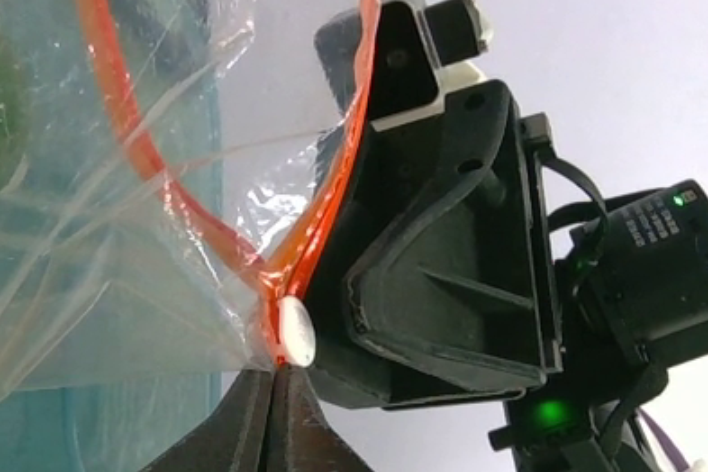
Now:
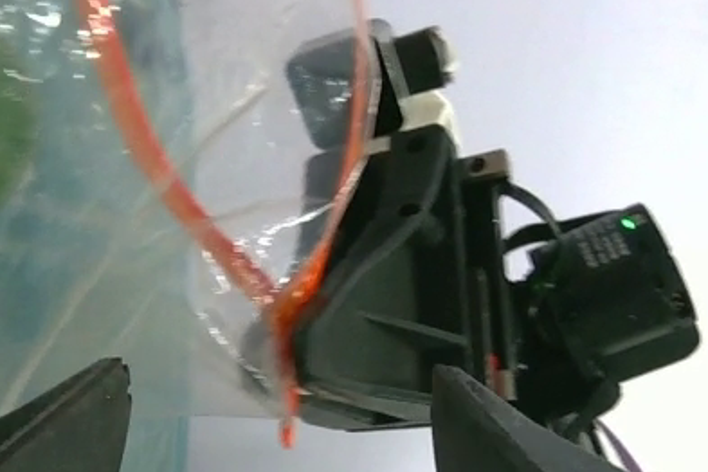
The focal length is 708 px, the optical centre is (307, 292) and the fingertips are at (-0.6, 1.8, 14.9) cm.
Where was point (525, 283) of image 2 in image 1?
[566, 262]
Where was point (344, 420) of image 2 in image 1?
[363, 395]
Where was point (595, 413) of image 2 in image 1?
[639, 401]
